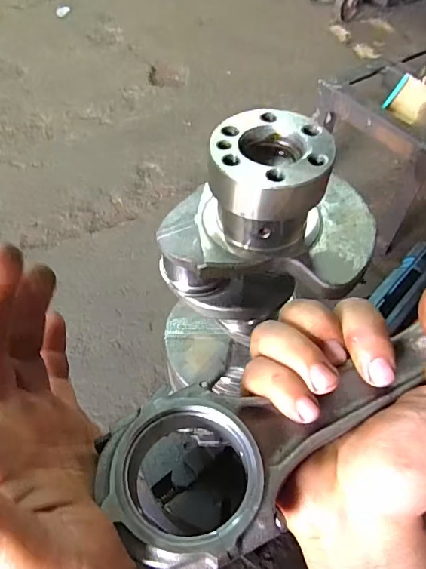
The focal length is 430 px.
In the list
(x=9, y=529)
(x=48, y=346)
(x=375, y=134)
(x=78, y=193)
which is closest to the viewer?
(x=9, y=529)

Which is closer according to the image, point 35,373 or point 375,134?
point 35,373

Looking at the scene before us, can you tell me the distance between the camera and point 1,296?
0.170 meters

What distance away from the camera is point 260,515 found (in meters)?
0.167

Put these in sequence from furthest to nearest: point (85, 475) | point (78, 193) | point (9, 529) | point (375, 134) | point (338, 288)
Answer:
1. point (78, 193)
2. point (375, 134)
3. point (338, 288)
4. point (85, 475)
5. point (9, 529)

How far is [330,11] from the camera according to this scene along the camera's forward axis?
2287 millimetres

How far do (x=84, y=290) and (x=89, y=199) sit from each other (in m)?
0.372

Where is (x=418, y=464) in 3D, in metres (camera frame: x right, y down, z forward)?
(0.083, 0.073, 0.169)

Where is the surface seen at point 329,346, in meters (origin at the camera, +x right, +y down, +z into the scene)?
(0.055, 0.031, 0.209)

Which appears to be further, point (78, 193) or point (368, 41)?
point (368, 41)

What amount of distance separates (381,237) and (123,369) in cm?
76.4

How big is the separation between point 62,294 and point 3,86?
1183mm

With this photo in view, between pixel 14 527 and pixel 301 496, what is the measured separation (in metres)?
0.121

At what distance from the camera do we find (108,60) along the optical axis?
198.1cm

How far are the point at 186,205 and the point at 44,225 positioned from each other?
1.109 metres

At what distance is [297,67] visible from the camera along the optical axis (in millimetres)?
1762

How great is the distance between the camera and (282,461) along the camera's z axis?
18.2 cm

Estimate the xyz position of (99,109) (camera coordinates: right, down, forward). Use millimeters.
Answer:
(-432, -639, 1758)

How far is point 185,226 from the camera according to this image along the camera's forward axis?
0.341m

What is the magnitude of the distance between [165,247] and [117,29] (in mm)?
2131

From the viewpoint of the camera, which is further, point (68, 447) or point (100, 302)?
point (100, 302)

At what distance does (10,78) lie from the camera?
191.7cm

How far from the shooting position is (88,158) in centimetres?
156.9
